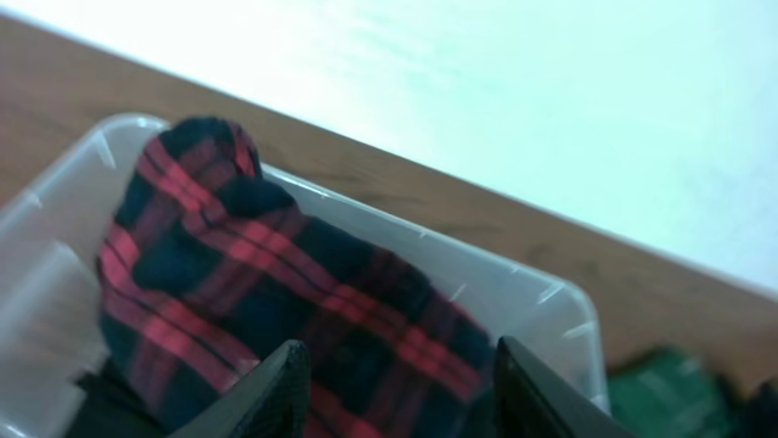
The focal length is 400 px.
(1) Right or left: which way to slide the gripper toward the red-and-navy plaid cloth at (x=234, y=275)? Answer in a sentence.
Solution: To line up with the red-and-navy plaid cloth at (x=234, y=275), the gripper must shift left.
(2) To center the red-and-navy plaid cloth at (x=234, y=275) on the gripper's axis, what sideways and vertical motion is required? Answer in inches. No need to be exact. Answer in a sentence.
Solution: To center the red-and-navy plaid cloth at (x=234, y=275) on the tool axis, the gripper moves 4 in to the left and 3 in down.
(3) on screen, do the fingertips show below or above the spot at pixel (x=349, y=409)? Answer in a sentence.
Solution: In the camera image, the fingertips are above the spot at pixel (x=349, y=409).
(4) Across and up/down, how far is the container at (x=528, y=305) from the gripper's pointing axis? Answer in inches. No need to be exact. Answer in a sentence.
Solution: The sideways and vertical offset from the gripper's axis to the container at (x=528, y=305) is 5 in to the right and 6 in down.
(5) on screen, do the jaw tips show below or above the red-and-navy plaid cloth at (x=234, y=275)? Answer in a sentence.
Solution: In the photo, the jaw tips are below the red-and-navy plaid cloth at (x=234, y=275).
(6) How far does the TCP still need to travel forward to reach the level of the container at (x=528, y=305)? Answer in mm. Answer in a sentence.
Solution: Along where the gripper points, the separation between its tips and the container at (x=528, y=305) is 203 mm.
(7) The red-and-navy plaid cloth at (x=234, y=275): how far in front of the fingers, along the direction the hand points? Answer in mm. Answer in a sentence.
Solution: In the gripper's forward direction, the gap from the tips to the red-and-navy plaid cloth at (x=234, y=275) measures 138 mm.
